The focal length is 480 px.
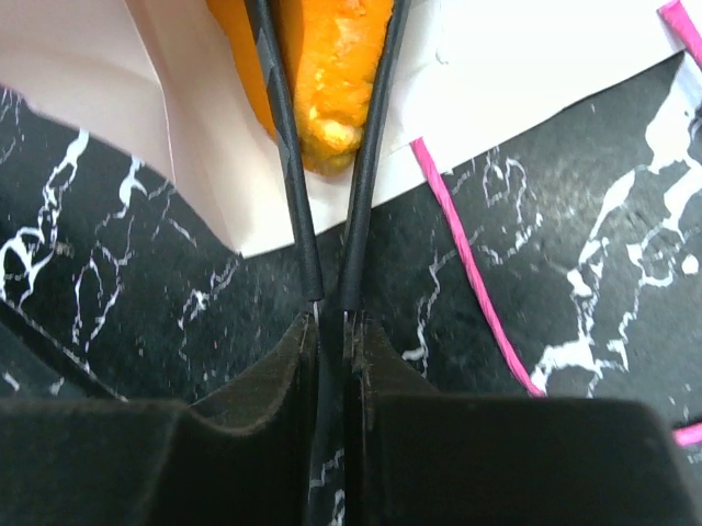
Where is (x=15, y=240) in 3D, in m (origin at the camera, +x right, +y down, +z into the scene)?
(-0.148, -0.010, 0.212)

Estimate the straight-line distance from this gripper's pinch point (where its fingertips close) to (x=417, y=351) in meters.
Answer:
0.027

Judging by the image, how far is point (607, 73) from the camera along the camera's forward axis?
132mm

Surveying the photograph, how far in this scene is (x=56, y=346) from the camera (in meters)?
0.205

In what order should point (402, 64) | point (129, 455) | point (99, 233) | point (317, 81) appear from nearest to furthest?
point (129, 455), point (317, 81), point (402, 64), point (99, 233)

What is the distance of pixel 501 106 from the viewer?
0.465ft

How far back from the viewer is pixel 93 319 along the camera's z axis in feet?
0.641

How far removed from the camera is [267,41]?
0.119m

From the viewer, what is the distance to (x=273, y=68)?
119mm

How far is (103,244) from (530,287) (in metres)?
0.163

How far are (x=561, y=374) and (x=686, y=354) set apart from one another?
0.106 feet

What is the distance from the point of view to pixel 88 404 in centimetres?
3.4

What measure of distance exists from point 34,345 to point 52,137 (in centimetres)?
9.2

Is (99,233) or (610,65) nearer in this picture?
(610,65)

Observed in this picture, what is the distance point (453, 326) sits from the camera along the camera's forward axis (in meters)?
0.146

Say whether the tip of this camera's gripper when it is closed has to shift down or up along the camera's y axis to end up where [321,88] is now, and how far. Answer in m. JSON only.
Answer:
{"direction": "up", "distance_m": 0.064}

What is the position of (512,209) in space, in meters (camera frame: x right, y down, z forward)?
(0.048, -0.016, 0.141)

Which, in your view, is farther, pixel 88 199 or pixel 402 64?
pixel 88 199

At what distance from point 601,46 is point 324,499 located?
16.5 cm

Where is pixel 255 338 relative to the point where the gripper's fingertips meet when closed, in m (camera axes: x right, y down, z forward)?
(-0.029, 0.008, 0.020)

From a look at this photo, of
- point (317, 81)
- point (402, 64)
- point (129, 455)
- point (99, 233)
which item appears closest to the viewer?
point (129, 455)

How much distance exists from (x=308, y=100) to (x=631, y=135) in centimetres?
9.0

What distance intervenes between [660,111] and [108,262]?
19.9cm

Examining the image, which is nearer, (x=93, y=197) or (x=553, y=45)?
(x=553, y=45)

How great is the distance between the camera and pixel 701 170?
124mm

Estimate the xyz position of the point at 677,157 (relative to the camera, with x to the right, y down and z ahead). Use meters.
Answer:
(0.089, -0.029, 0.126)

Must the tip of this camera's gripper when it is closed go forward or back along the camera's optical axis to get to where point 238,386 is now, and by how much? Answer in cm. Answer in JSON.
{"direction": "back", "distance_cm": 6.2}
